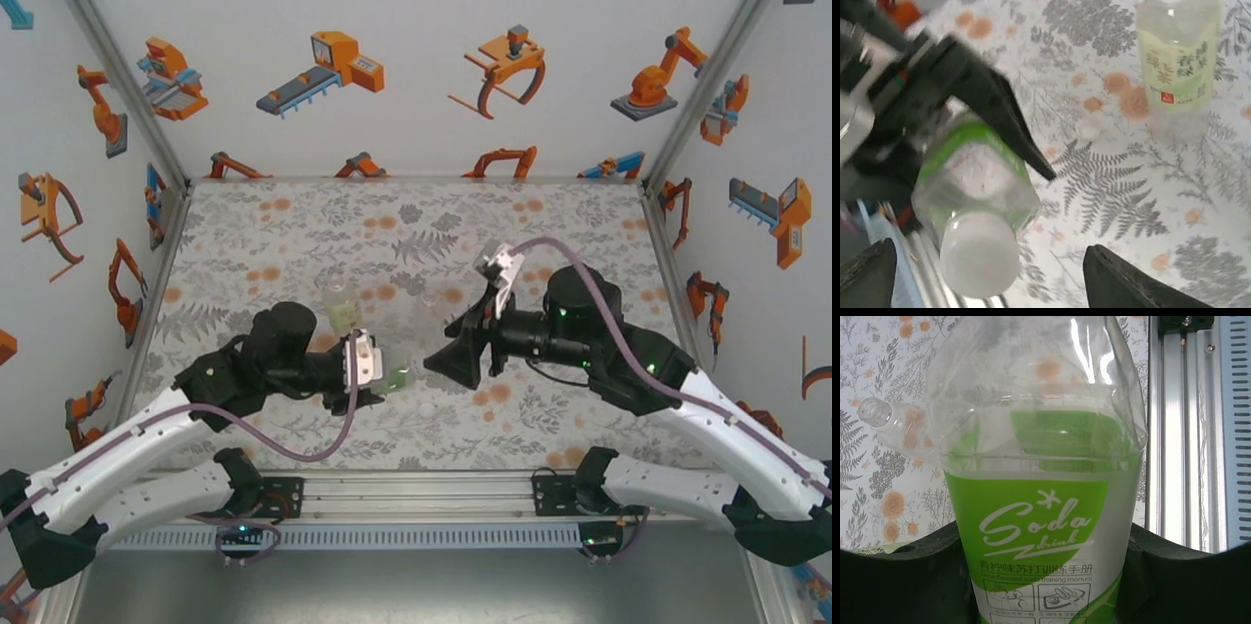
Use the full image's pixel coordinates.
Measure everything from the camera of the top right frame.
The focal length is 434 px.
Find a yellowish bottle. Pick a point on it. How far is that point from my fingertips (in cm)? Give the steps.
Where the fingertips would meet: at (988, 252), depth ≈ 14.9 cm
Yellowish bottle: at (1179, 44), depth ≈ 33.4 cm
Forward = object depth − fingertip depth = 33.4 − 14.9 = 18.5 cm
Right of the fingertips ≈ 14.6 cm
Down from the fingertips ≈ -13.7 cm
Straight-line distance = √(forward² + right² + down²) = √(18.5² + 14.6² + (-13.7)²) = 27.3 cm
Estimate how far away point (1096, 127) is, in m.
0.523
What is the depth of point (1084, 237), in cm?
48.1
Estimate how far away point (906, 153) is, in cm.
27.8
